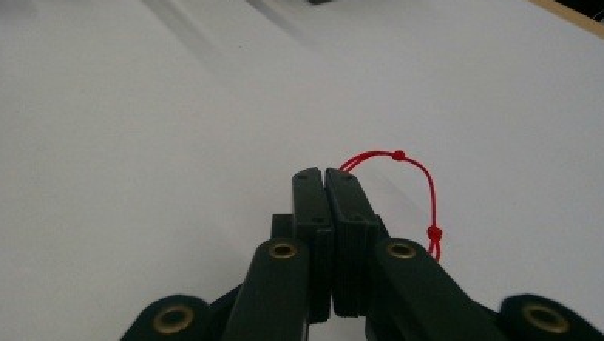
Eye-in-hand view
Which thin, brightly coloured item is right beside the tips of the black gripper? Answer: A knotted red cord
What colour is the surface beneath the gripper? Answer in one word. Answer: White
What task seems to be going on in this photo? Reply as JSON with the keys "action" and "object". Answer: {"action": "gripping or handling", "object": "red cord"}
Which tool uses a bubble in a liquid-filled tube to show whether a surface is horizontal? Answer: A spirit level
What's the z-distance of point (535,131) from the camera, in centimeters? Answer: about 22.1cm
